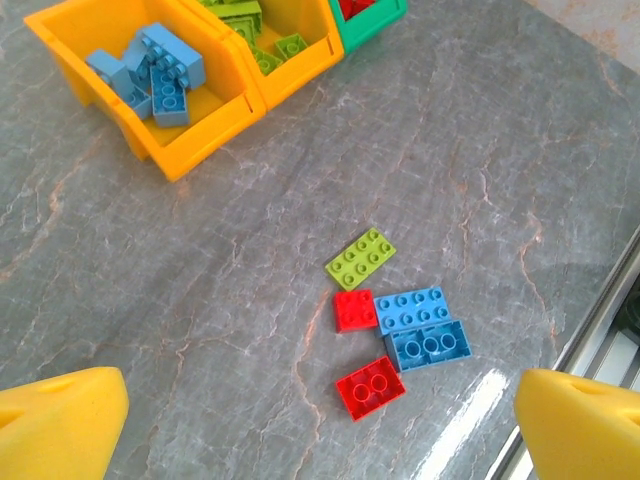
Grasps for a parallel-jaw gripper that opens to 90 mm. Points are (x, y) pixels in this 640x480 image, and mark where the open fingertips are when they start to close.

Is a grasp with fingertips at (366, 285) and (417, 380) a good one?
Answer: Yes

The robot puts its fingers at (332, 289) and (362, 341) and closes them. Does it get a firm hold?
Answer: Yes

